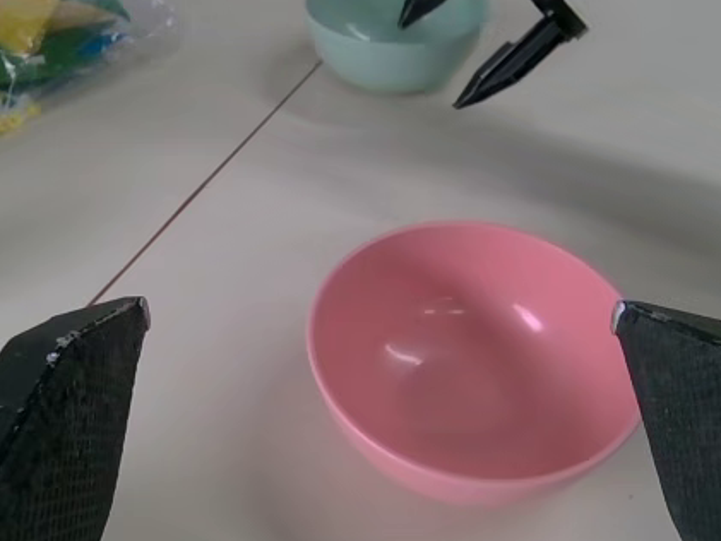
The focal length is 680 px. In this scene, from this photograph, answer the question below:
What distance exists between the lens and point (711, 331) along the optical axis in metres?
0.08

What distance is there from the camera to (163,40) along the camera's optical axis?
0.51m

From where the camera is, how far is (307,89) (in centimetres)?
47.1

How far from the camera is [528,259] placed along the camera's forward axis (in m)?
0.30

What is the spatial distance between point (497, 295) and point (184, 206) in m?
0.18

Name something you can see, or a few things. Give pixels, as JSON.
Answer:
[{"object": "green bowl", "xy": [391, 31]}]

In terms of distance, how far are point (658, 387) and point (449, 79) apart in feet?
1.37

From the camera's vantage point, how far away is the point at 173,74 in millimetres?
476

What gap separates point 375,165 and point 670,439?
33.9cm

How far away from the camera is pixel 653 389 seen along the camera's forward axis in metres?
0.09

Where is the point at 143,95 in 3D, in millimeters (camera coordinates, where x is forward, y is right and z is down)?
(457, -150, -121)

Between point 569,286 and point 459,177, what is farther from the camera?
point 459,177

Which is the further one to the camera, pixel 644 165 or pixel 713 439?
pixel 644 165

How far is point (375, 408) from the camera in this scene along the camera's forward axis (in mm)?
286

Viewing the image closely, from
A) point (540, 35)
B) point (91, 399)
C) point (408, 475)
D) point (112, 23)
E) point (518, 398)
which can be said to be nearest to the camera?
point (91, 399)

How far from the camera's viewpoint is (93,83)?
1.524 ft

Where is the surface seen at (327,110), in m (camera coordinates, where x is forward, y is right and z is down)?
(0.454, -0.022, -0.108)

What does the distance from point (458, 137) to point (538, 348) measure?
178 millimetres
